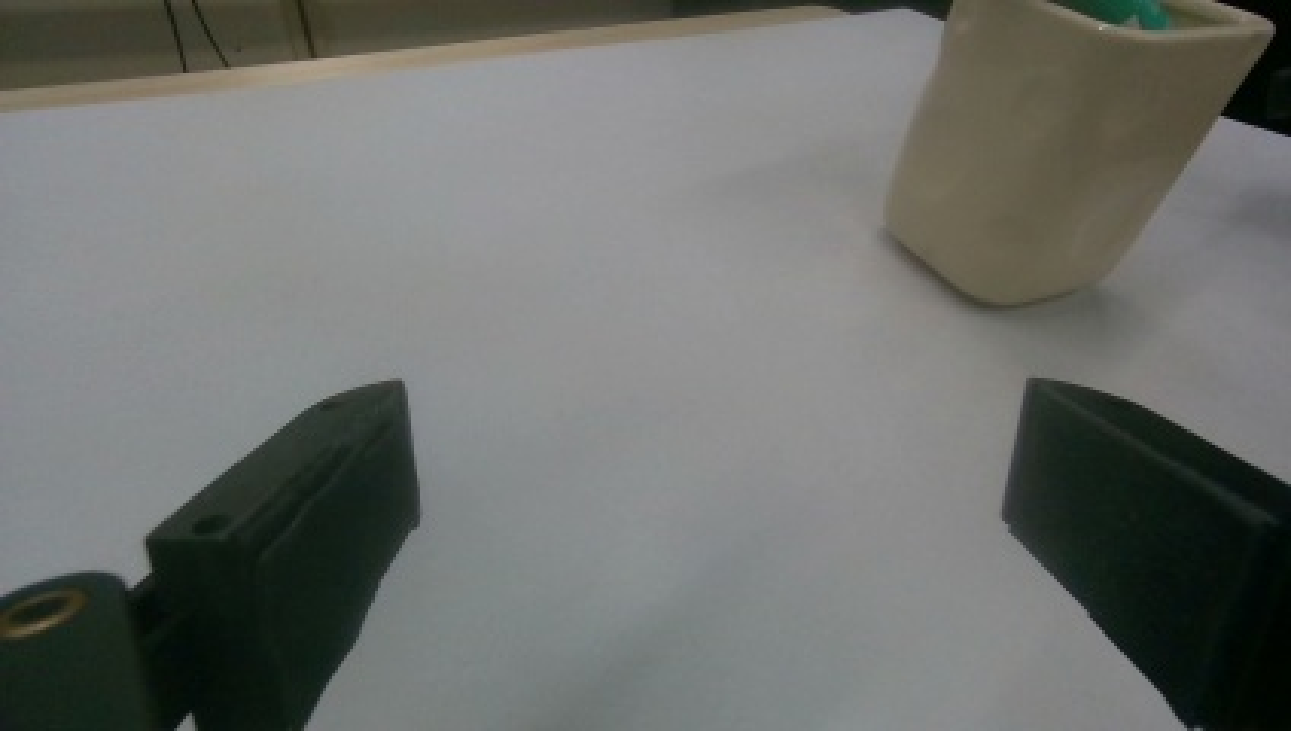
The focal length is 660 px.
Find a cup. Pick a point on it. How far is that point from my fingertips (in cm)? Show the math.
Where the fingertips would meet: pixel (702, 409), depth ≈ 11.4 cm
Cup: pixel (1064, 147), depth ≈ 21.9 cm
Forward = object depth − fingertip depth = 21.9 − 11.4 = 10.5 cm
Right of the fingertips ≈ 13.0 cm
Down from the fingertips ≈ -8.0 cm
Total distance = √(forward² + right² + down²) = √(10.5² + 13.0² + (-8.0)²) = 18.5 cm
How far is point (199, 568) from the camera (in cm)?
5.6
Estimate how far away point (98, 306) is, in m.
0.226
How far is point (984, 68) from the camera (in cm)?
23.4
